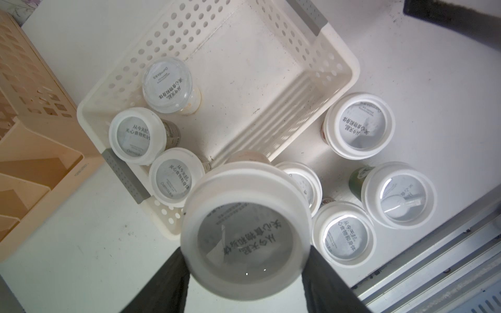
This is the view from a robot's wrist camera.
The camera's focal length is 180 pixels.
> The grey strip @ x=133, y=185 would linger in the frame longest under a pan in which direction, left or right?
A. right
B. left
B
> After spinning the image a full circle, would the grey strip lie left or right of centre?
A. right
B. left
B
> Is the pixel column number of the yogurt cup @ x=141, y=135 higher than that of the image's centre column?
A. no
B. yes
A
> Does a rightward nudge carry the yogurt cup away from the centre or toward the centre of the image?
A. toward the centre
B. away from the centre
A
